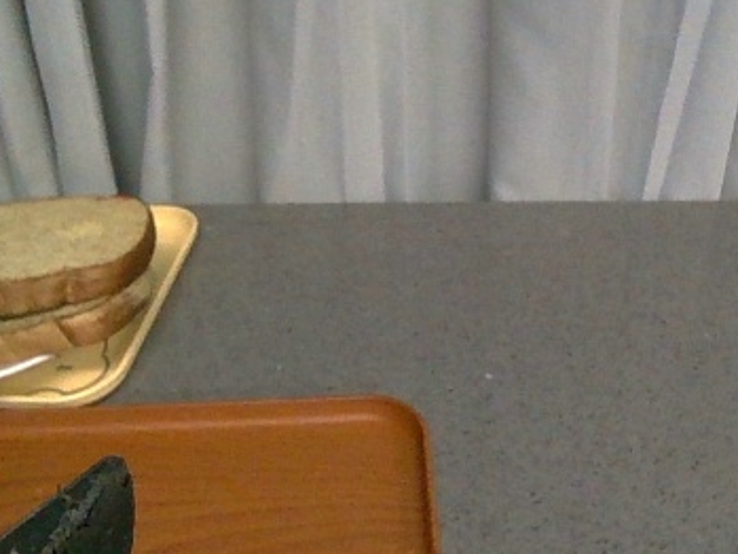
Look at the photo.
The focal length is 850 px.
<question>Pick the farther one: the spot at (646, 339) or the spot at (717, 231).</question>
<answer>the spot at (717, 231)</answer>
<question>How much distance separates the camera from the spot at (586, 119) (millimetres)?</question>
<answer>622 mm</answer>
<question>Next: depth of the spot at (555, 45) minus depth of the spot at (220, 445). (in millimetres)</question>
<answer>134 mm</answer>
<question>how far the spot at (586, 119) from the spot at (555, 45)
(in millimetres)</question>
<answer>64 mm</answer>
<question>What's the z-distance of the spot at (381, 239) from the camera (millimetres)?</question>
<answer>643 mm</answer>
